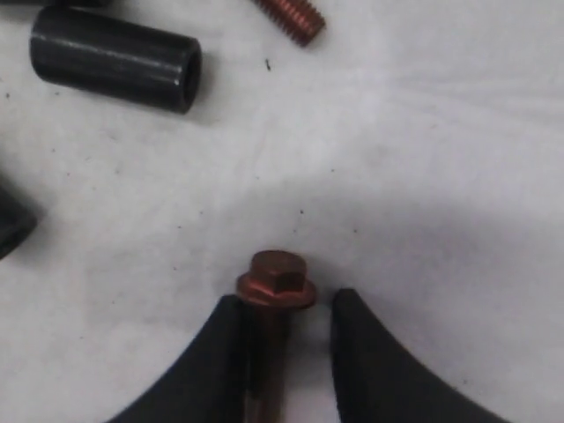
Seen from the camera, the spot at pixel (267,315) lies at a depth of 99 millimeters.
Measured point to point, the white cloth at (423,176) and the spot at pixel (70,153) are 85 millimeters apart.
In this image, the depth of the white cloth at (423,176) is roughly 107 millimeters.
